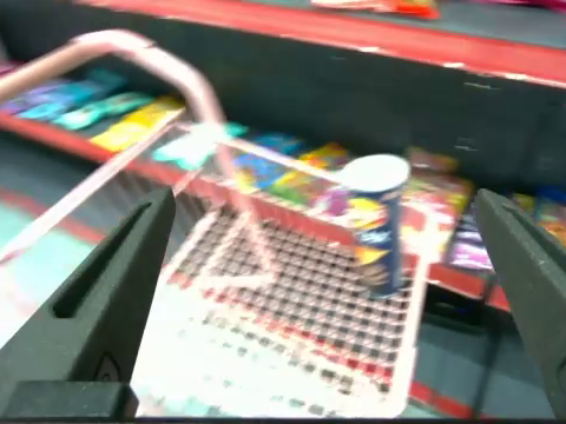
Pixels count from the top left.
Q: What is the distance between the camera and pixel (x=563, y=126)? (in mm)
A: about 749 millimetres
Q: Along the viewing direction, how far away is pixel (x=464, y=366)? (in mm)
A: about 1003 millimetres
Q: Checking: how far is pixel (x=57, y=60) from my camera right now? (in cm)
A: about 54.5 centimetres
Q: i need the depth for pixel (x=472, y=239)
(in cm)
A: about 74.5 centimetres
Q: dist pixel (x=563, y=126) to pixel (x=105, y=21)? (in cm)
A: about 124.9 centimetres
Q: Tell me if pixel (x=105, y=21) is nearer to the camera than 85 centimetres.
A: nope
